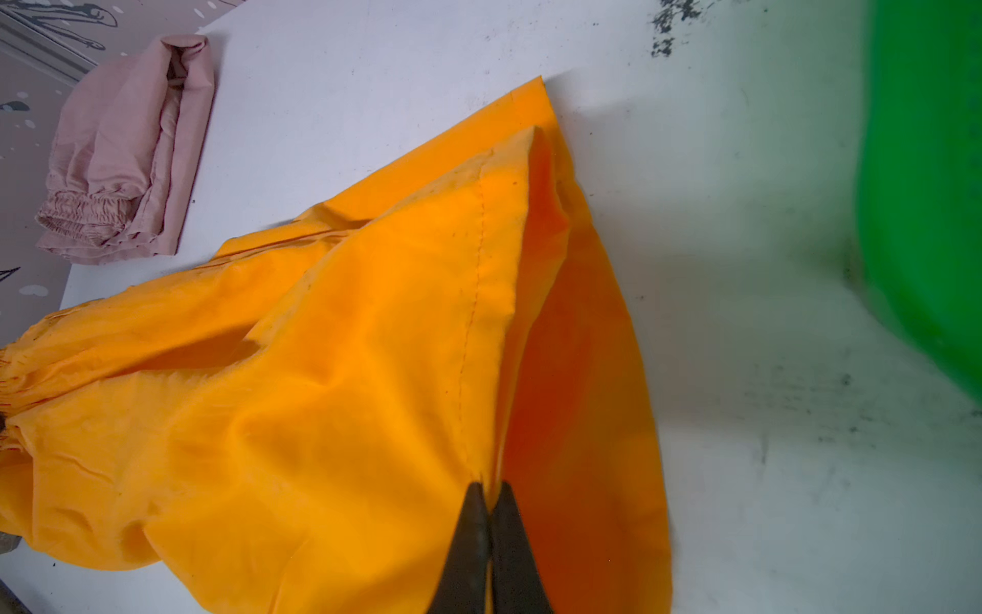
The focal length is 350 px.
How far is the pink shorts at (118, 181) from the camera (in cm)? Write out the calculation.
Physical span ≈ 27.6 cm
Endpoints: (100, 263), (151, 42)
Span in pixels = √((151 − 100)² + (263 − 42)²) = 227 px
Distance = focal length × physical span ÷ span in pixels = 350 × 27.6 ÷ 227 = 42.6 cm
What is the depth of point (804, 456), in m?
0.143
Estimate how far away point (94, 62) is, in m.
0.580
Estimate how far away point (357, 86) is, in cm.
31.3
